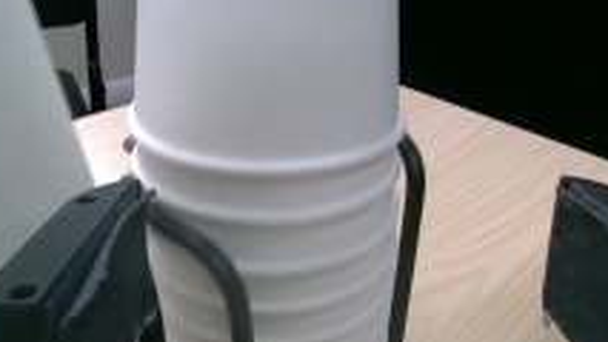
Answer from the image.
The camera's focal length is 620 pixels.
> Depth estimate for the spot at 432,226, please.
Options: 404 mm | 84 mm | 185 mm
404 mm
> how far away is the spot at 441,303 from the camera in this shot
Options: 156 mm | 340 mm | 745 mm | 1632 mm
340 mm
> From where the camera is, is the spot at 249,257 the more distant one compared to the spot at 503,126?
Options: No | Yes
No
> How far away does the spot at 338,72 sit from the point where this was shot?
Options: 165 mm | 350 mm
165 mm
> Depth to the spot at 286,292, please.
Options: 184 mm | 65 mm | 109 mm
184 mm
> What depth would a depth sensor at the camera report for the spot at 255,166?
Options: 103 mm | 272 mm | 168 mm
168 mm
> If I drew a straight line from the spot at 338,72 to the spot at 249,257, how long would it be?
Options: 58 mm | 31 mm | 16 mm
58 mm
